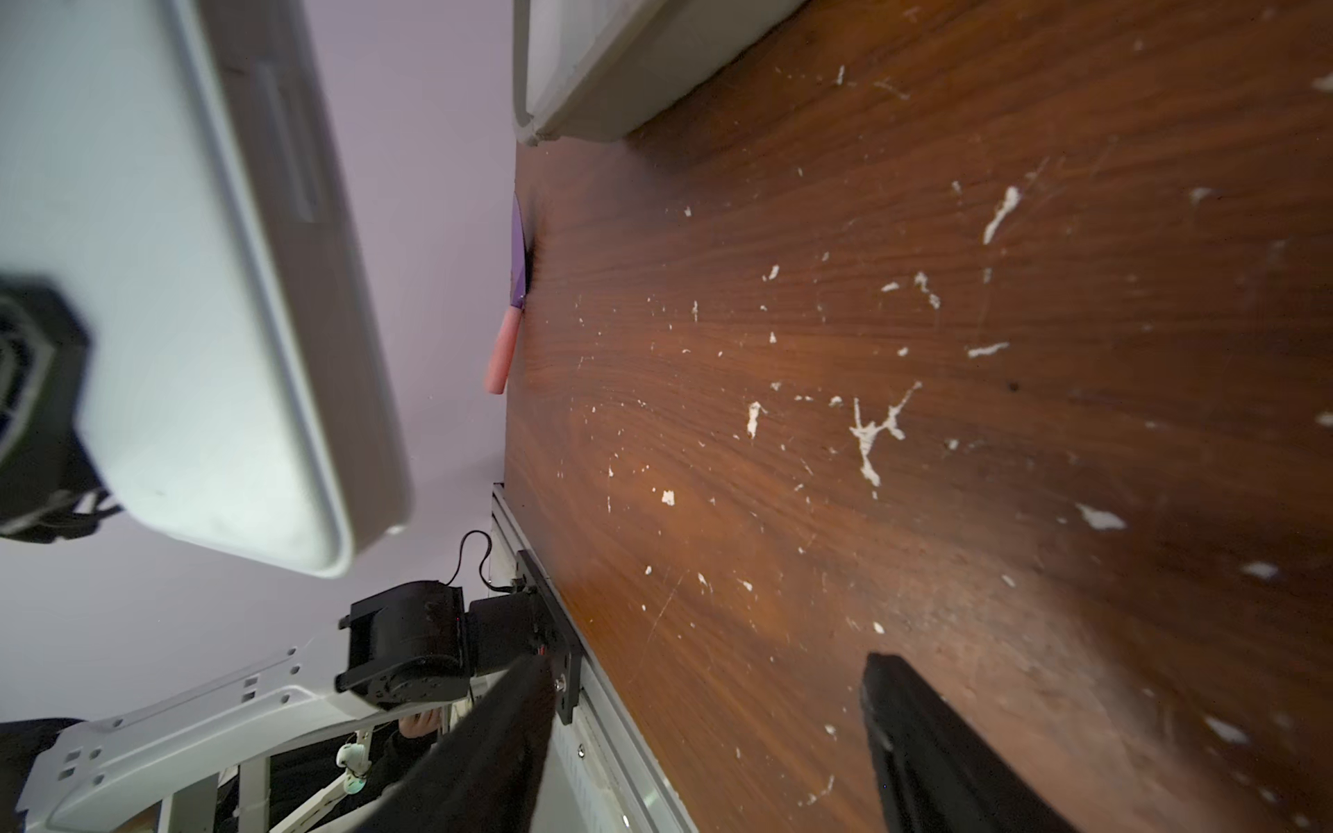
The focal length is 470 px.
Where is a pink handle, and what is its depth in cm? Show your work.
Pixel: (502, 357)
Edge pixels: (492, 393), (514, 307)
Apparent size = sqrt((514 - 492)^2 + (393 - 307)^2) = 89 px
Physical size ≈ 10.0 cm
Distance from the camera = focal length * physical size / apparent size = 470 * 10.0 / 89 = 52.8 cm
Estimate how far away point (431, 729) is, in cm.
46.8
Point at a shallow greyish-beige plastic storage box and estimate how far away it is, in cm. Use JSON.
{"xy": [608, 59], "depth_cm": 18.9}
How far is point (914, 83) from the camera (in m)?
0.136
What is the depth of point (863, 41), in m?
0.150
